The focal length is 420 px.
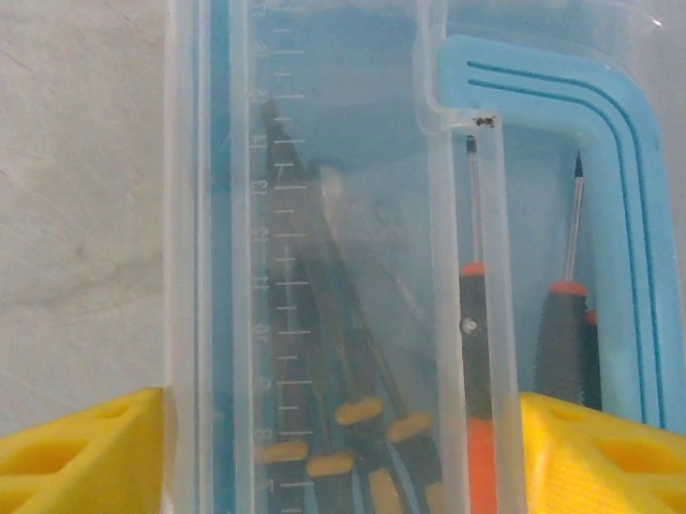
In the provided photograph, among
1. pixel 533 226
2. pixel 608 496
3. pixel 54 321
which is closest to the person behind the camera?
pixel 608 496

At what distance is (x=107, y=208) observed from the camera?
0.208 m

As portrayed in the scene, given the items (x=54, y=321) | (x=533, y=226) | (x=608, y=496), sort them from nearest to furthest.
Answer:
(x=608, y=496), (x=533, y=226), (x=54, y=321)

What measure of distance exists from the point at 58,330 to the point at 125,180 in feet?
0.262

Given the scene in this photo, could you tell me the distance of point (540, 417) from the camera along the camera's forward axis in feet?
0.265

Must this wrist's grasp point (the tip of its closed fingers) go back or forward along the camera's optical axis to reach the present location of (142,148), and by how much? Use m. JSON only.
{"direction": "forward", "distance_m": 0.119}

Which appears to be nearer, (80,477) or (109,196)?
(80,477)

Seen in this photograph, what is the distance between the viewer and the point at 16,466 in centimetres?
6.7

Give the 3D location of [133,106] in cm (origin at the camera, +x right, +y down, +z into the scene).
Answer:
(-10.4, -7.8, 21.4)

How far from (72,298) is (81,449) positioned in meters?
0.162

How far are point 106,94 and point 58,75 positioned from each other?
2.6 cm

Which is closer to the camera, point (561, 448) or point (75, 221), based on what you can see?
point (561, 448)

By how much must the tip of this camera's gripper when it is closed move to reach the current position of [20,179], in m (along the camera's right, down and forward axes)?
(-0.157, -0.074, 0.113)

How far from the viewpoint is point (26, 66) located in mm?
210

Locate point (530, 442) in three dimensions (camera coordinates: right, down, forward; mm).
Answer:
(39, 37, 84)

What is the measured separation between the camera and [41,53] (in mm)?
211

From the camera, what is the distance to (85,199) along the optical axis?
0.208 metres

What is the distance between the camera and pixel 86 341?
0.202 meters

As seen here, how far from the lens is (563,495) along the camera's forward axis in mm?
73

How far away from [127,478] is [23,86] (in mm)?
220

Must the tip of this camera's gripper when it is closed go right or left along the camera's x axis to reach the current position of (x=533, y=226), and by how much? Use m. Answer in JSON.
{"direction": "right", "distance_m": 0.066}

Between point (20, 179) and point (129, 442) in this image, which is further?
point (20, 179)

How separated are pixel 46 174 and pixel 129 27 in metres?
0.087

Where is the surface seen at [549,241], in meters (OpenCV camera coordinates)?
(0.072, -0.006, 0.142)

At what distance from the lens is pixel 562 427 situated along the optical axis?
77mm

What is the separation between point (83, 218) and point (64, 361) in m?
0.070

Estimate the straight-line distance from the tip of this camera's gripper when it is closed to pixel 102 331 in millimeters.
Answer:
159
